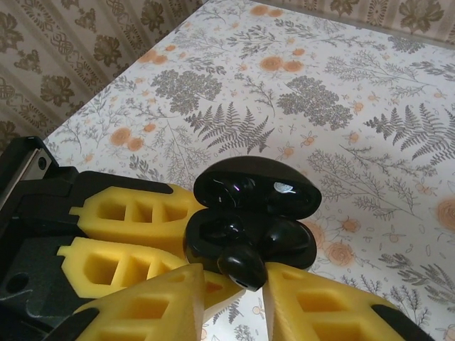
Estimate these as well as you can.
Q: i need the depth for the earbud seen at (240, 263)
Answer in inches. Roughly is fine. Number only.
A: 3
